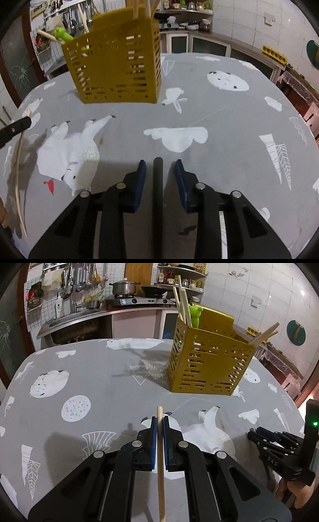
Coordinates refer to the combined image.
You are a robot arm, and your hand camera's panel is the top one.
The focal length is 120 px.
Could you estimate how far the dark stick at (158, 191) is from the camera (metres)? 0.110 metres
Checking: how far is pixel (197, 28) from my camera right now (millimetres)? 1219 millimetres
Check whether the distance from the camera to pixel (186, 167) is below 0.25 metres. Yep
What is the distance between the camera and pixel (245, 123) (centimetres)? 15.6 centimetres
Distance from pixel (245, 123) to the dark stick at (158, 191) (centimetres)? 15.8 centimetres
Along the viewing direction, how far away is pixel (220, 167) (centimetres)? 11.9 centimetres
